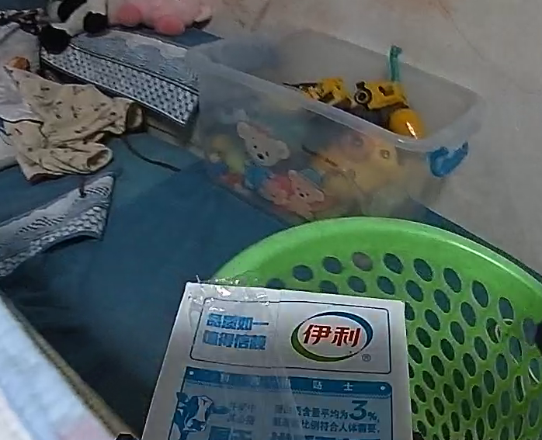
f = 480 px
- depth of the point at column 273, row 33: 984 mm
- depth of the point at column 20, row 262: 674 mm
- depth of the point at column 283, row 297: 129 mm
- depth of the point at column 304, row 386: 108 mm
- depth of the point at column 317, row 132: 688 mm
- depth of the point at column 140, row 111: 1005 mm
